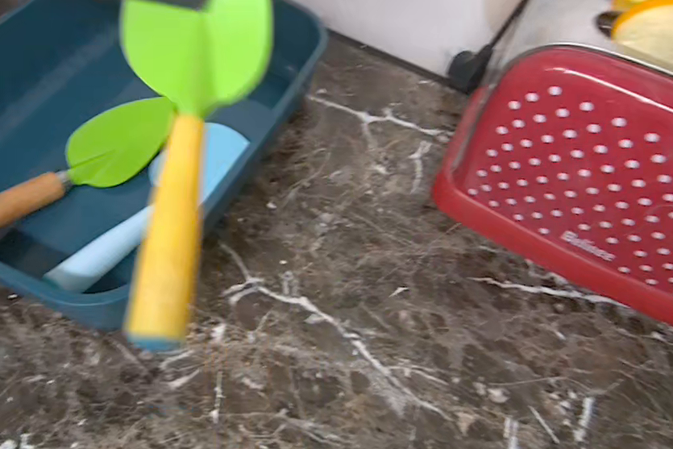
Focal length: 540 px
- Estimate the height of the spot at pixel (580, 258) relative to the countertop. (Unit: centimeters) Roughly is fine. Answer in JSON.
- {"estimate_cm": 4}
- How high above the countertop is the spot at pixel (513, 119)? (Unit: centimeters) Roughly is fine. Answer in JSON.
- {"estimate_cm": 13}
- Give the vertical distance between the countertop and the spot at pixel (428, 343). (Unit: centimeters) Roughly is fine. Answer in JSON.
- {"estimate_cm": 0}
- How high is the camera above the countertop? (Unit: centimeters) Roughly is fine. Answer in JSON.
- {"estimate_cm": 40}
